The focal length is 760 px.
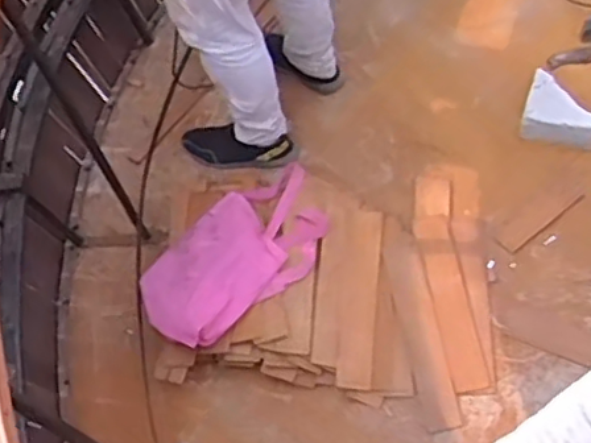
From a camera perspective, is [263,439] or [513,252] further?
[513,252]

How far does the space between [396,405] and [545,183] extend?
24.98 inches

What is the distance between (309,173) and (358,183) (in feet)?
0.38

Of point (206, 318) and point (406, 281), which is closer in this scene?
point (206, 318)

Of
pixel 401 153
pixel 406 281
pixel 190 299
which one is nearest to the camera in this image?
pixel 190 299

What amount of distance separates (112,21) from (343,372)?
100.8cm

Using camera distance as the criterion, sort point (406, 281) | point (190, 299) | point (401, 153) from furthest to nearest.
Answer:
point (401, 153) > point (406, 281) > point (190, 299)

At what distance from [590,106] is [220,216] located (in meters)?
0.90

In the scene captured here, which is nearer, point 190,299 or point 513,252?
point 190,299

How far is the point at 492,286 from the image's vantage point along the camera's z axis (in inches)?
64.64

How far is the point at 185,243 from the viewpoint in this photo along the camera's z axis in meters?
1.56

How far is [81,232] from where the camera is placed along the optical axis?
1.73 metres

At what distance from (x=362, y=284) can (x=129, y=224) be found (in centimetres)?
53.1

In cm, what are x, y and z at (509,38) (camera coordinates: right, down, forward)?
(55.1, -47.0, 194.7)

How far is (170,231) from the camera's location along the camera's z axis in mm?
1668

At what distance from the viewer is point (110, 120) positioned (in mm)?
1854

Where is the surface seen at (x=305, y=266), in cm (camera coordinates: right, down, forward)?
(2.0, 9.3, 155.0)

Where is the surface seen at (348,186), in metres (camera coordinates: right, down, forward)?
(0.121, -0.079, 1.721)

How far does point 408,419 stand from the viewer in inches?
58.98

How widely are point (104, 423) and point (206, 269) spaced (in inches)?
14.41

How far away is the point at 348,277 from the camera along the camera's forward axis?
62.32 inches

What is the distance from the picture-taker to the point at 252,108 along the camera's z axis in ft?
5.28

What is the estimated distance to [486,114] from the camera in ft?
6.13
